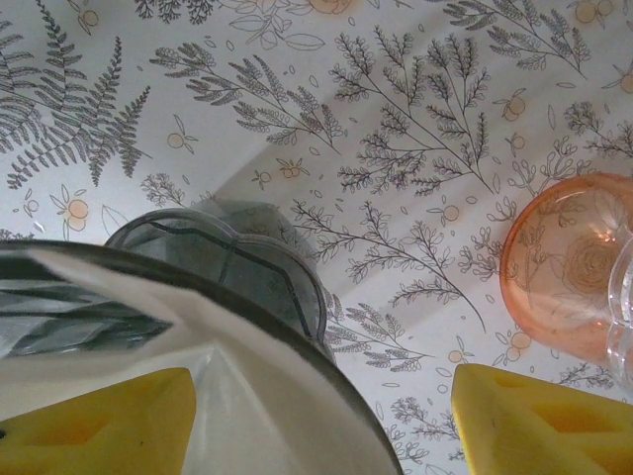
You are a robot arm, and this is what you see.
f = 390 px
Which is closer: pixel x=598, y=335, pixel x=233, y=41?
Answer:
pixel x=233, y=41
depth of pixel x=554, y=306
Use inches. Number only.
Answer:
9.2
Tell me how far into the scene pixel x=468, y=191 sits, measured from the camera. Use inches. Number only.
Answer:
8.8
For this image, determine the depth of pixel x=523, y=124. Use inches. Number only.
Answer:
8.6
